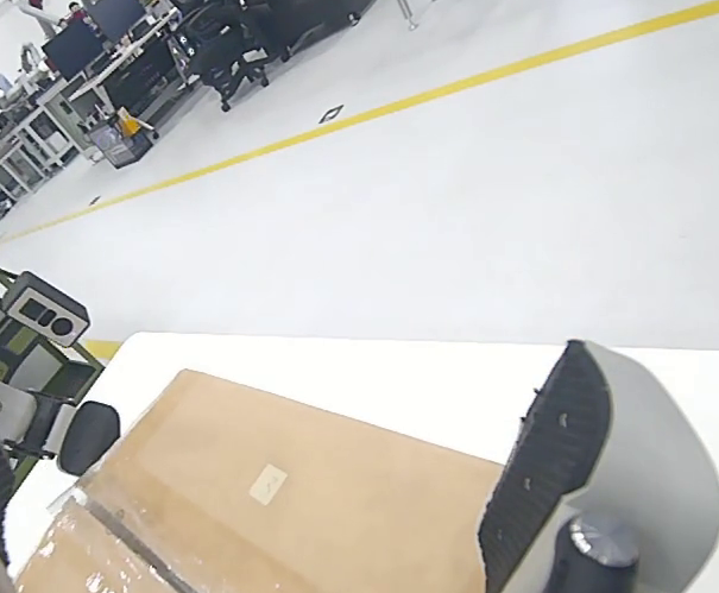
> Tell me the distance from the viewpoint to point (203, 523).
11.7 in from the camera.
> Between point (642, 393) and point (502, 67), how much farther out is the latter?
Roughly 94.4 in farther from the camera.
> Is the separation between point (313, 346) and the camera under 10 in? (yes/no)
no
